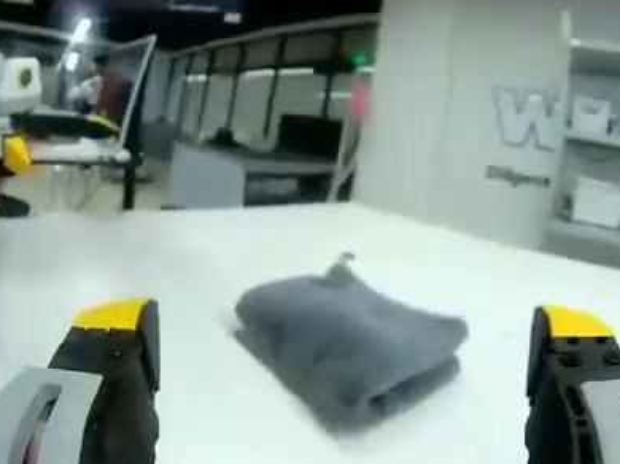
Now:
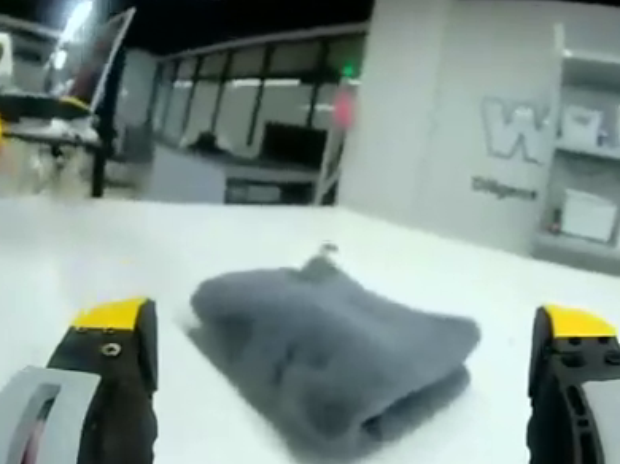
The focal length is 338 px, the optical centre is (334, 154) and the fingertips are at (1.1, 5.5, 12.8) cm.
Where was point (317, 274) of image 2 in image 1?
[337, 280]
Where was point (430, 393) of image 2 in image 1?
[425, 377]
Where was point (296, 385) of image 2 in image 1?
[325, 371]
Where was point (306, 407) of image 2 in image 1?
[332, 388]
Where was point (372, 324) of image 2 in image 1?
[381, 322]
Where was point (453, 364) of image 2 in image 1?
[445, 355]
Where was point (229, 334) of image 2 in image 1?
[272, 335]
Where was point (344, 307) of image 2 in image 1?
[359, 310]
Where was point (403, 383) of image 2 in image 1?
[402, 369]
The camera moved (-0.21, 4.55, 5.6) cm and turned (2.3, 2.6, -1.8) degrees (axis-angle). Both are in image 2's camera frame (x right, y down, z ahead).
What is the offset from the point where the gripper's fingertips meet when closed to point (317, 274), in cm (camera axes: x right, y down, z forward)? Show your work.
Same point in image 1: (337, 280)
Lens distortion: too large to triangulate
Depth by eye ≈ 30.0 cm
Right of the camera ≈ -1.6 cm
Down from the camera ≈ 11.1 cm
Offset = (right, down, depth) − fingertips = (-1.6, 11.1, 30.0) − (1.1, 5.5, 12.8) = (-2.7, 5.6, 17.2) cm
Between the fingers? no
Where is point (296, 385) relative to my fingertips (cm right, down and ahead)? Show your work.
Same point in image 1: (325, 371)
Lens distortion: too large to triangulate
Depth by eye ≈ 15.8 cm
Right of the camera ≈ -2.1 cm
Down from the camera ≈ 13.1 cm
Offset = (right, down, depth) − fingertips = (-2.1, 13.1, 15.8) − (1.1, 5.5, 12.8) = (-3.2, 7.6, 3.0) cm
Between the fingers? no
